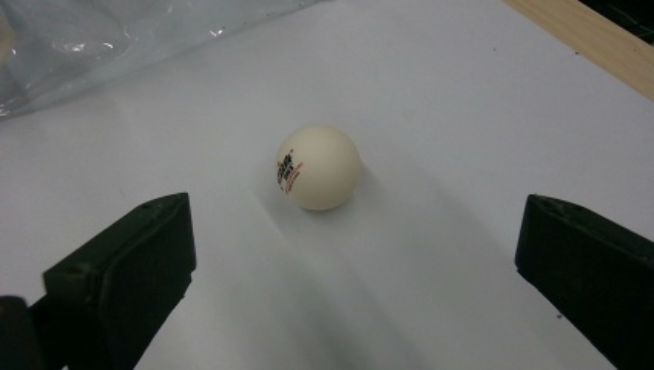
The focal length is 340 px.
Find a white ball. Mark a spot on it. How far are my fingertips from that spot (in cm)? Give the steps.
Where the fingertips would meet: pixel (352, 204), depth: about 11.2 cm
White ball: pixel (318, 159), depth: about 13.9 cm
Ahead = object depth - fingertip depth = 13.9 - 11.2 = 2.7 cm
Right of the fingertips: about -1.2 cm
Down from the fingertips: about -1.7 cm
Distance = sqrt(ahead^2 + right^2 + down^2) = sqrt(2.7^2 + (-1.2)^2 + (-1.7)^2) = 3.4 cm
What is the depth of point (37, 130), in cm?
18.2
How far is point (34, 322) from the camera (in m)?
0.052
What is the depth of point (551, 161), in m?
0.189
